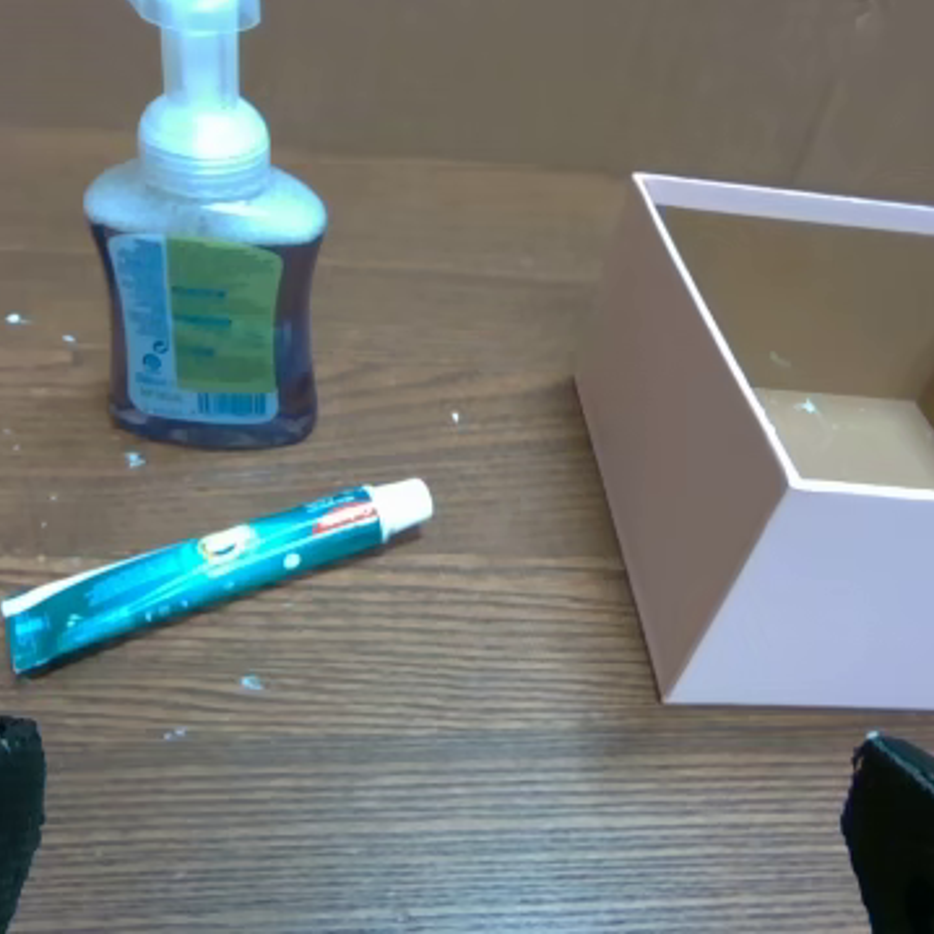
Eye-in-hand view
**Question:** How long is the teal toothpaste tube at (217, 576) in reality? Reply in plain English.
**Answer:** In real life, the teal toothpaste tube at (217, 576) is about 14.6 centimeters long.

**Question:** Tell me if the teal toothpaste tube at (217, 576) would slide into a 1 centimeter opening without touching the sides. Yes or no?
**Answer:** No.

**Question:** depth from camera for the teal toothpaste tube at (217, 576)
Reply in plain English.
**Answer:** The camera sees the teal toothpaste tube at (217, 576) at a depth of 27.8 centimeters.

